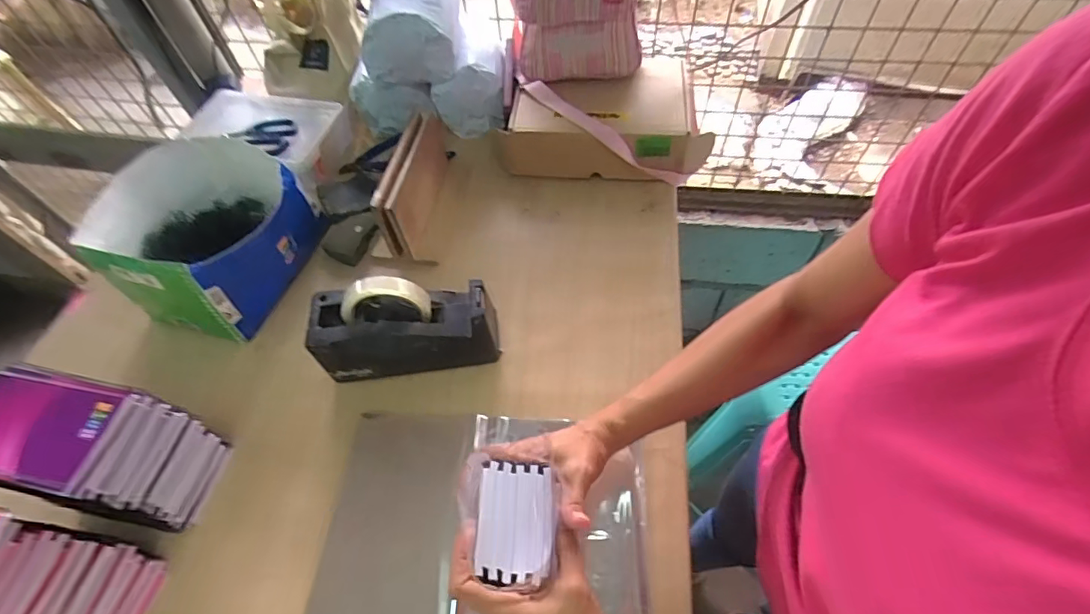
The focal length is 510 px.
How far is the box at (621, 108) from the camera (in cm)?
80.7
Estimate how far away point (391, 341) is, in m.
0.546
